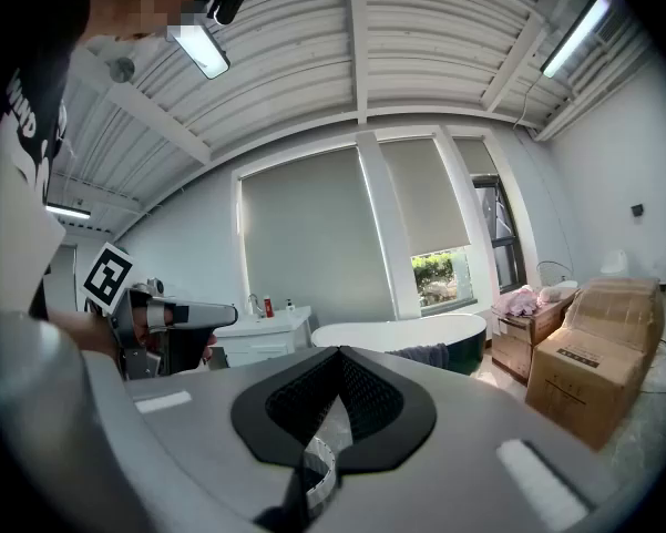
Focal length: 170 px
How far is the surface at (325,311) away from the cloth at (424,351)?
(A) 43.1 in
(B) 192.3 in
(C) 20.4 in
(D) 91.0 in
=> A
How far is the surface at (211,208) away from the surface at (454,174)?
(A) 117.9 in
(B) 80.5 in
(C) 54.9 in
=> A
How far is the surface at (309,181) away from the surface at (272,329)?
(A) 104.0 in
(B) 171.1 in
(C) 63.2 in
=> C
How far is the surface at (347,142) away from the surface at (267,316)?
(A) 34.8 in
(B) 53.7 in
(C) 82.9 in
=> C
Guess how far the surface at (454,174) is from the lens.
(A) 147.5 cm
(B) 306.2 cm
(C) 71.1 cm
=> A
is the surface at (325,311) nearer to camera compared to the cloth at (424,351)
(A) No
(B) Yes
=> A
